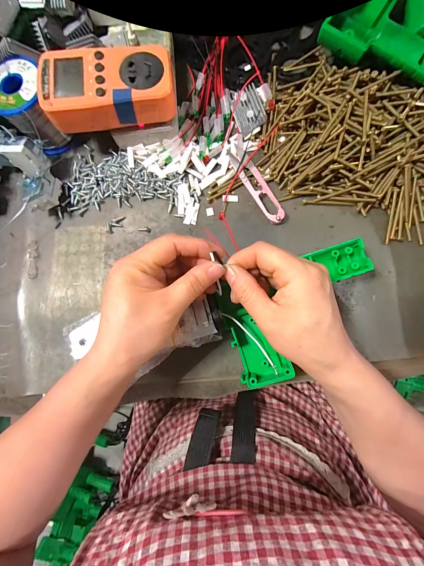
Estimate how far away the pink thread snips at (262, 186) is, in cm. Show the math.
Edges: (230, 138), (280, 224)
Physical span ≈ 11.1 cm
Span in pixels = √((280 − 230)² + (224 − 138)²) = 99 px
Focal length ≈ 240 px
Depth = focal length × physical span ÷ span in pixels = 240 × 11.1 ÷ 99 = 26.9 cm
